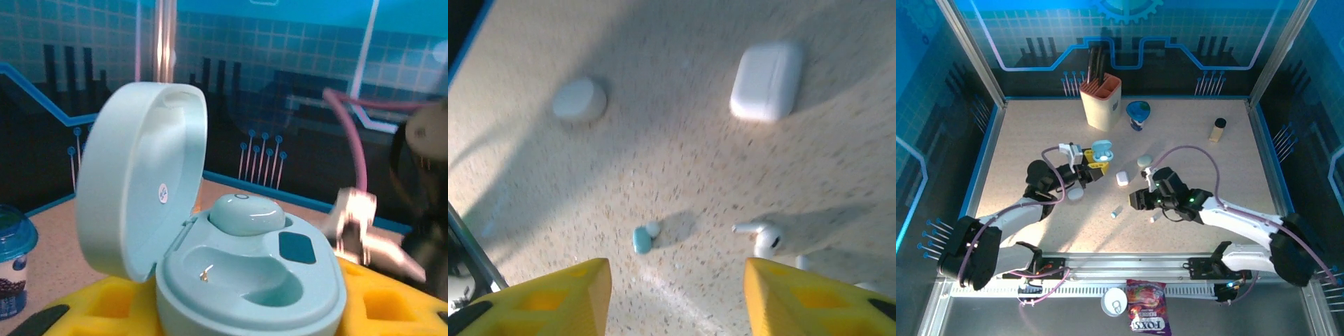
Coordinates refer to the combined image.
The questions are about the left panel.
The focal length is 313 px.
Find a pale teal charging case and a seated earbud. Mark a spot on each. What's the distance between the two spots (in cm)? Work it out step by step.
Pale teal charging case: at (247, 282), depth ≈ 6.6 cm
Seated earbud: at (245, 212), depth ≈ 7.9 cm
Difference in the image plane ≈ 1.3 cm
Depth difference = 7.9 − 6.6 = 1.3 cm
Total distance = √(difference in the image plane² + depth difference²) = √(1.3² + 1.3²) = 1.8 cm
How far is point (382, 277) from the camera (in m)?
0.073
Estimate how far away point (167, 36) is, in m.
0.808
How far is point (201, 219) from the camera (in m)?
0.084
